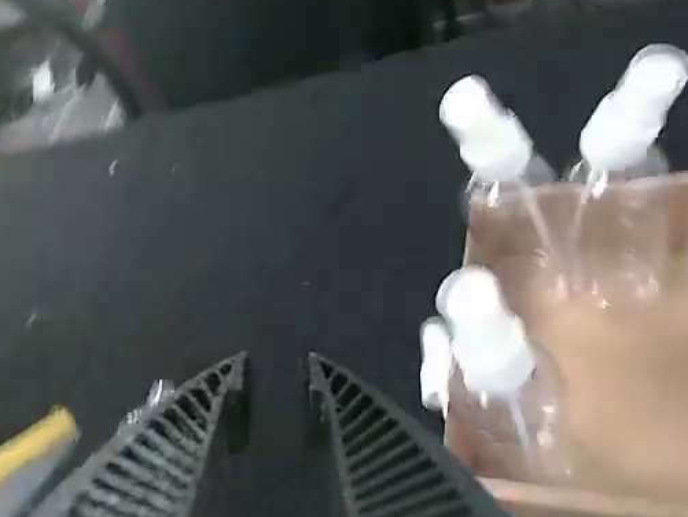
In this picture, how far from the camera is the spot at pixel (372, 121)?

42.0 cm

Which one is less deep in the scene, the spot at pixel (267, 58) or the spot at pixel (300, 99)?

the spot at pixel (300, 99)

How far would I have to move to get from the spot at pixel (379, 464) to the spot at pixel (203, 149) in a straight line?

41.1 cm

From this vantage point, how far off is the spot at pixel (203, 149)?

47.5 cm

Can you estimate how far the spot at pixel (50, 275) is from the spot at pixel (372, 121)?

27.4 cm

